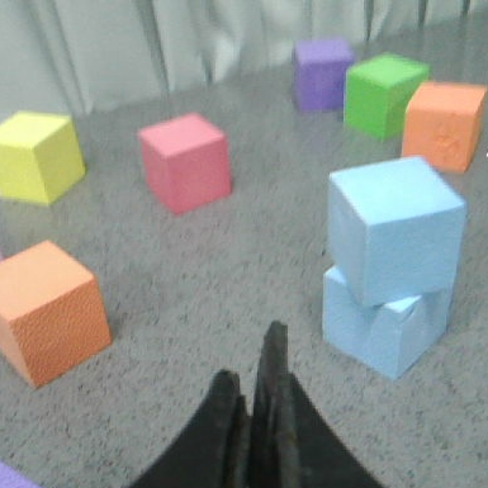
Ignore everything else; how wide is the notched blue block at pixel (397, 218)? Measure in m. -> 0.086m or so.
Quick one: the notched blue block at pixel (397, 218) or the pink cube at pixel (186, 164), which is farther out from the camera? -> The pink cube is the more distant one.
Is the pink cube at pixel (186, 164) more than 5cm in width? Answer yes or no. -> yes
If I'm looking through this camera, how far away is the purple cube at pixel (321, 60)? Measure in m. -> 0.694m from the camera.
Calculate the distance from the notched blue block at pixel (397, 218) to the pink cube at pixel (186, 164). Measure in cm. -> Looks like 26.3cm.
